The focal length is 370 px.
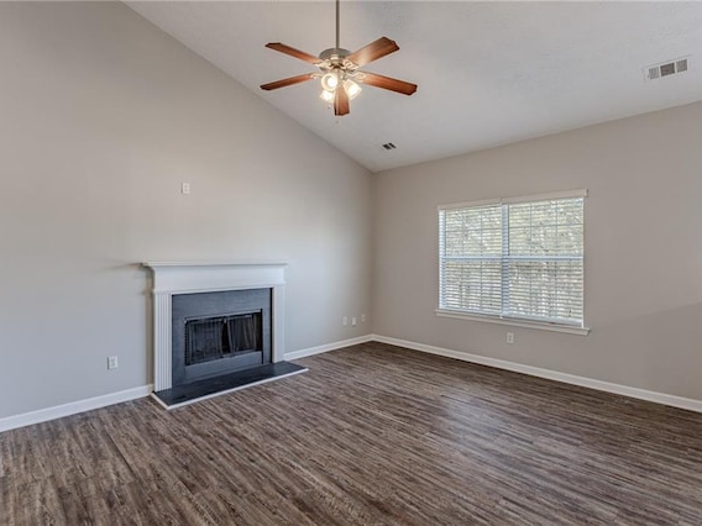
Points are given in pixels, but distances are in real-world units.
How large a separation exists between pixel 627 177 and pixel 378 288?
12.1ft

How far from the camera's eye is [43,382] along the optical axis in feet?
11.0

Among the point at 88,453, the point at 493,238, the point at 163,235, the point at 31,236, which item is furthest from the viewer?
the point at 493,238

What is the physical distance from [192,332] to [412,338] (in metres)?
3.17

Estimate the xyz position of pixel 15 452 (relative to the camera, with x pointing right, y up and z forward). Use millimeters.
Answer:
(-2484, -1407, 2821)

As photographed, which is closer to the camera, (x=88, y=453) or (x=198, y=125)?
(x=88, y=453)

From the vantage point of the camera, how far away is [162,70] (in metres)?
4.04

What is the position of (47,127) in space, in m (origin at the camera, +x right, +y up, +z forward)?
(-2.68, 1.20, 3.36)

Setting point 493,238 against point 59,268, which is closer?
point 59,268

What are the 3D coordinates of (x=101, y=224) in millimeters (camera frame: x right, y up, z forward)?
(-2404, 376, 3653)

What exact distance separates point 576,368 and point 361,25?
13.7 feet

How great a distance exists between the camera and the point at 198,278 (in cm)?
422

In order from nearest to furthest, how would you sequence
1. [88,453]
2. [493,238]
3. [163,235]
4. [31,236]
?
[88,453], [31,236], [163,235], [493,238]

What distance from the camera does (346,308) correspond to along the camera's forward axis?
5.93 meters

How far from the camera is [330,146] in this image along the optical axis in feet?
18.5

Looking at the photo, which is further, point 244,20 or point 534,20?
point 244,20

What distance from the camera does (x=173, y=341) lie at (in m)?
4.05

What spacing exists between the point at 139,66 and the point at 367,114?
250 cm

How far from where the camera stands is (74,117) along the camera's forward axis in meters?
3.50

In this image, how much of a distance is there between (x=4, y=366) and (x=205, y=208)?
7.44 feet

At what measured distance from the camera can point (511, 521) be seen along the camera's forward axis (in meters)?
1.99

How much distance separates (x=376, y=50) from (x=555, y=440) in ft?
10.3

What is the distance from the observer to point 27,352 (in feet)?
10.8
